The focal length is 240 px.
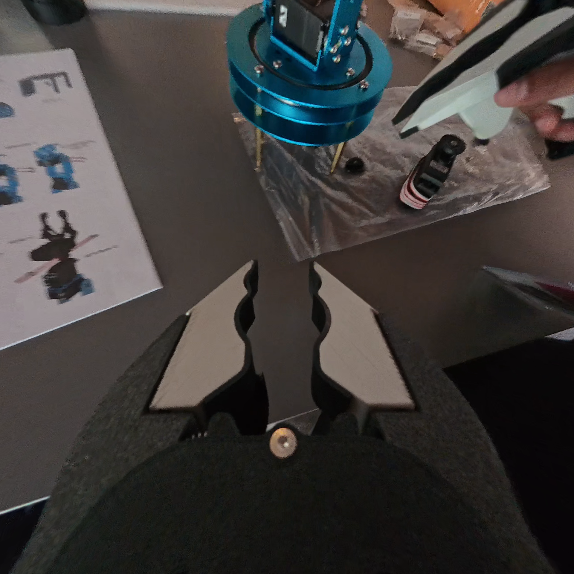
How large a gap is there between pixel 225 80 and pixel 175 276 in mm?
229

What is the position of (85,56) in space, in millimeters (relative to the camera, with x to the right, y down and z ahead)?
(-207, -236, 247)

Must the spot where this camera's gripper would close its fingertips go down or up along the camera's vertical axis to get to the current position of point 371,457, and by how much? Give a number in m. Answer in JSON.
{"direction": "down", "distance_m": 0.049}

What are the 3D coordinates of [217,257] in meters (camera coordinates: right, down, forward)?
(-0.055, -0.024, 0.191)

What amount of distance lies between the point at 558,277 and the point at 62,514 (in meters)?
0.346

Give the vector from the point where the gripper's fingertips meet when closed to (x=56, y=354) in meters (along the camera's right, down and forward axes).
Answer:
(-0.149, 0.058, 0.003)

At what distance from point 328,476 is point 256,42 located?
238 millimetres

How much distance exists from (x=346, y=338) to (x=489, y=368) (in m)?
0.176

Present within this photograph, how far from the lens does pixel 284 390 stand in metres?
0.164

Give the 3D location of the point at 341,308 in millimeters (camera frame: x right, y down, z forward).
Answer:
(22, 8, 97)

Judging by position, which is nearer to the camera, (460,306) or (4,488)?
(4,488)

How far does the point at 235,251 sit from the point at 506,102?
22.8 cm

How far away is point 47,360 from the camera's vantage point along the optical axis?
6.06 inches

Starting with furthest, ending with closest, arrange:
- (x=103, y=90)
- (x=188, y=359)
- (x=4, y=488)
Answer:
(x=103, y=90) → (x=4, y=488) → (x=188, y=359)

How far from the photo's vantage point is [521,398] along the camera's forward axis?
177 millimetres

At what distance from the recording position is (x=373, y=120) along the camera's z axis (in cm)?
26.6

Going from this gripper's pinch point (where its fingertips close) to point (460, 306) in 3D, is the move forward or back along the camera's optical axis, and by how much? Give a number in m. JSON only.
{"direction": "forward", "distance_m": 0.048}

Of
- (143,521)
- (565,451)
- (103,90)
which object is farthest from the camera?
(103,90)

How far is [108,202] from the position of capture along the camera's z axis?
0.196 metres

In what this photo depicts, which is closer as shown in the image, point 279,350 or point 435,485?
point 435,485

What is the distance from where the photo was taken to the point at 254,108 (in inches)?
6.77

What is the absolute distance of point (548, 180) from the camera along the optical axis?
26.5cm

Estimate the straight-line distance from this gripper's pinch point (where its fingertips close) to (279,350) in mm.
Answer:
64

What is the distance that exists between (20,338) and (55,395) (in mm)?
46

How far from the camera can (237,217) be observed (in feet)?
0.674

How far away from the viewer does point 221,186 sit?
214 mm

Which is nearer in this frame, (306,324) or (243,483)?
(243,483)
